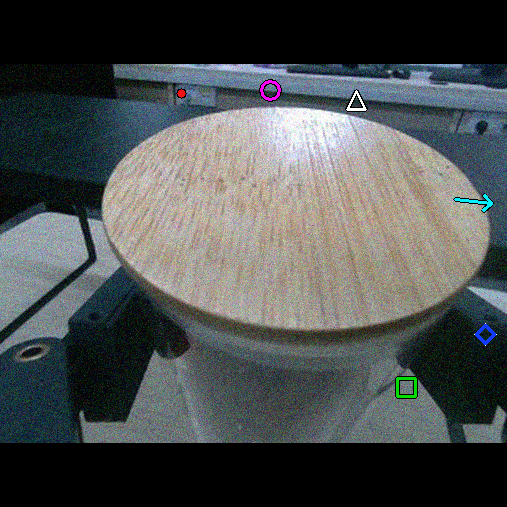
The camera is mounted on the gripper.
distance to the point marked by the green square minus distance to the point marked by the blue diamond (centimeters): 24.2
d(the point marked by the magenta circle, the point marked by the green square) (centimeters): 135.9
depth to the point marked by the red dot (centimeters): 153.5
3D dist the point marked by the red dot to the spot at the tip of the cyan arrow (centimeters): 159.5
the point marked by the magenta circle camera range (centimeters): 141.2
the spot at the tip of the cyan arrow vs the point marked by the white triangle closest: spot at the tip of the cyan arrow
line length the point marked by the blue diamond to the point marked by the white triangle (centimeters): 146.7
